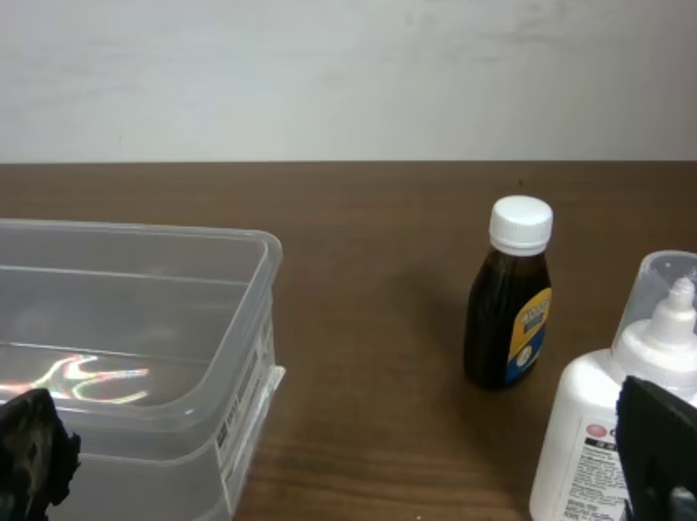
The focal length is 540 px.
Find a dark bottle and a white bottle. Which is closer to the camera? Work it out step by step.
Dark bottle: at (510, 298), depth ≈ 28.6 cm
White bottle: at (590, 407), depth ≈ 19.4 cm
Comparison: 19.4 < 28.6
Answer: white bottle
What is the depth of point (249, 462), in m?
0.271
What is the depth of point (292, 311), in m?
0.392
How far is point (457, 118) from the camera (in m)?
0.592
